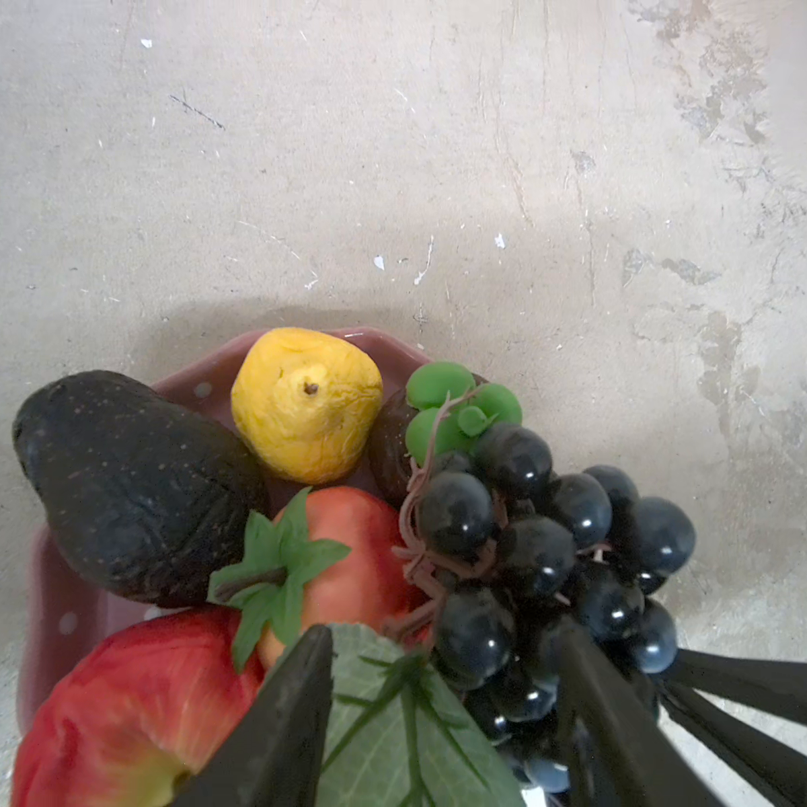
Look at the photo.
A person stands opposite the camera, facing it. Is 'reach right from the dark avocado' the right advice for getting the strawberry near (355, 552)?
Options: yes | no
no
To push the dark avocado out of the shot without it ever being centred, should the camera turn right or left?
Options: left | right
right
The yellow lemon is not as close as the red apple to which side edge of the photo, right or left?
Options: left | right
left
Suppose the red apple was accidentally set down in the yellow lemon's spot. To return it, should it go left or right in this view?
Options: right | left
left
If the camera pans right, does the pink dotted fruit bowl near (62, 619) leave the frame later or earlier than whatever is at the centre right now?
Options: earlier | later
earlier
